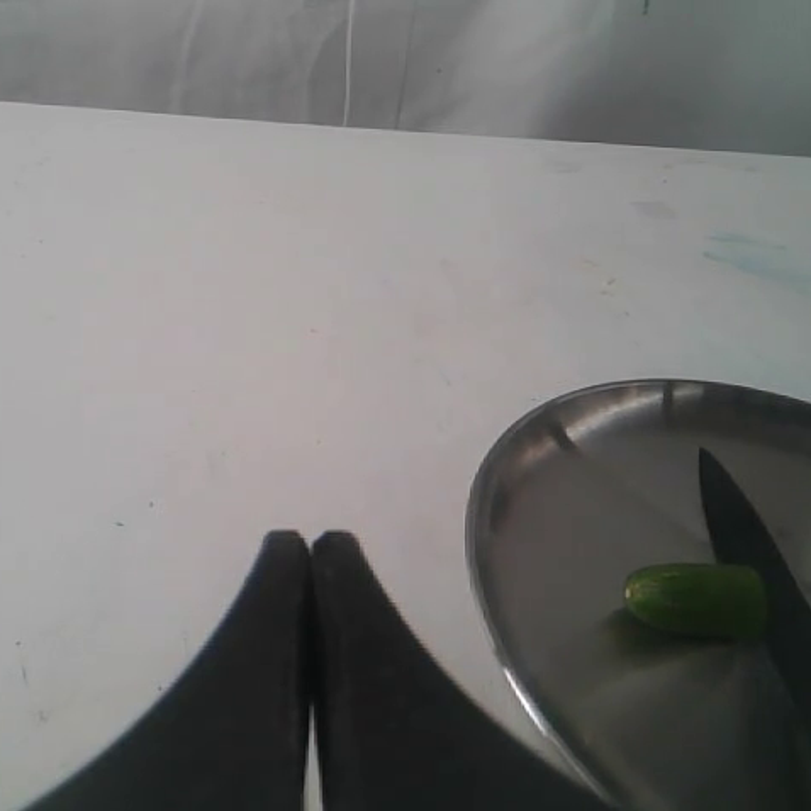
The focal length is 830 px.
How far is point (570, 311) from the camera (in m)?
0.497
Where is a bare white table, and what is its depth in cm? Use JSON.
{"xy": [99, 340], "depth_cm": 43.2}
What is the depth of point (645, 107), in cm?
72.6
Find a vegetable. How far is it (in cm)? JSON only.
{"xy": [694, 598], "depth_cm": 29.7}
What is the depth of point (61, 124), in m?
0.694
